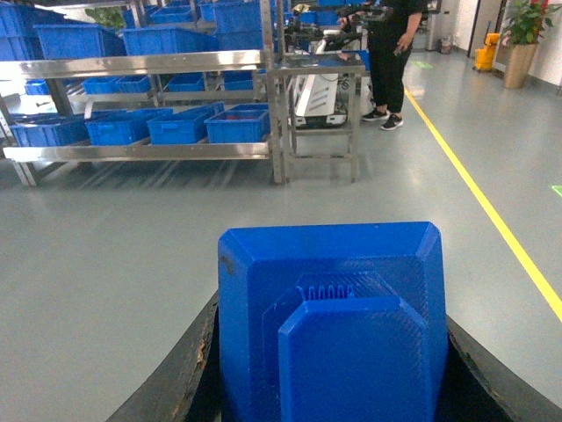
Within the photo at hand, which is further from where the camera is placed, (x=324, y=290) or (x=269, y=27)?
(x=269, y=27)

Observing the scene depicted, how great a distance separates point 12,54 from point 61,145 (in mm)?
553

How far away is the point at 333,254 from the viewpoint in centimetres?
6.8

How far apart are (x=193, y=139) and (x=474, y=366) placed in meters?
2.352

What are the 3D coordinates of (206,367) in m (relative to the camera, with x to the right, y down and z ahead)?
(-0.016, 0.027, 0.066)

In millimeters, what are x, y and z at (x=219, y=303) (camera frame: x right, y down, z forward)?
(-15, 17, 74)

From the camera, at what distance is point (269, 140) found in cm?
225.7

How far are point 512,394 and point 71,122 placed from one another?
283.4 centimetres

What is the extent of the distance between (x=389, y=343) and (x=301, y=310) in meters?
0.017

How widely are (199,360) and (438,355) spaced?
0.047m

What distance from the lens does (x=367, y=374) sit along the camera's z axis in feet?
0.208

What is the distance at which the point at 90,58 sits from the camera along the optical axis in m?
1.983

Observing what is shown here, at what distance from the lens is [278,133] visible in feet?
7.428

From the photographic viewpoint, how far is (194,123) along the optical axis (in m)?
2.234

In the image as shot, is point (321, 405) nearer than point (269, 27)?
Yes

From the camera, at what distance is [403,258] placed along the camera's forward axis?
0.068 metres

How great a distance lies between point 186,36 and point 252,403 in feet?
7.843

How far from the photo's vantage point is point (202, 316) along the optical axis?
77mm

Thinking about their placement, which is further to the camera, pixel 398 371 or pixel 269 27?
pixel 269 27

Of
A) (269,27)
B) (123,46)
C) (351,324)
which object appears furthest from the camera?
(123,46)

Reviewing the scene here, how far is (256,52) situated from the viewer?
194.0cm

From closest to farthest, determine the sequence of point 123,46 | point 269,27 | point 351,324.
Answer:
point 351,324 → point 269,27 → point 123,46

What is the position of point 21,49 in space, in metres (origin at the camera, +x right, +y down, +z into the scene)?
(-1.542, -0.983, 2.030)
